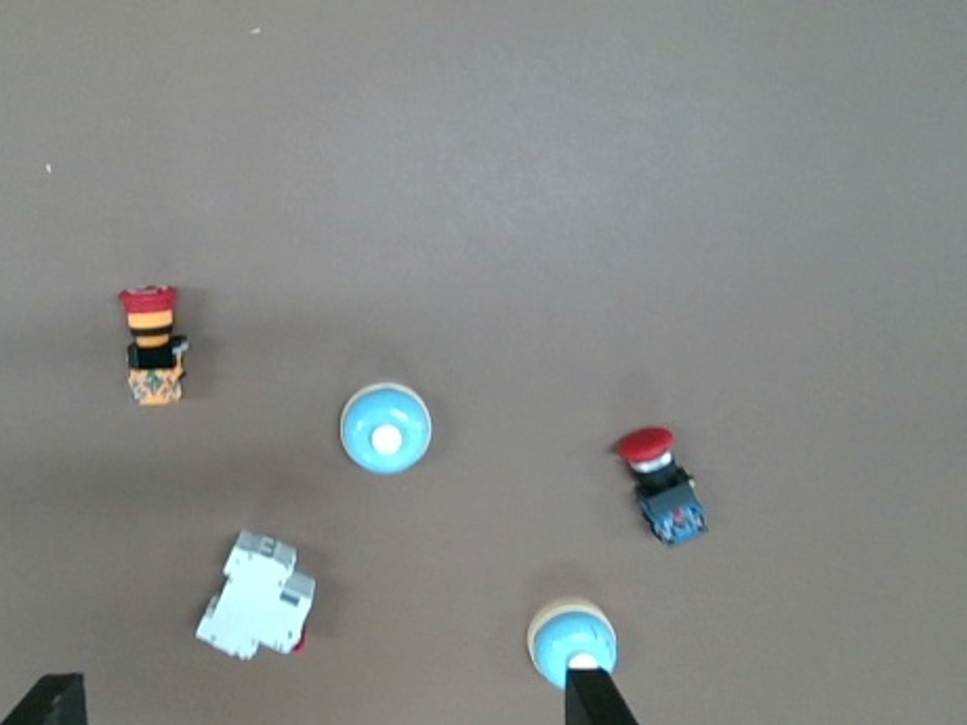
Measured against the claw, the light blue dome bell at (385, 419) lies right.
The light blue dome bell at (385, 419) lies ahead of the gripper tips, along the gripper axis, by 0.389 m.
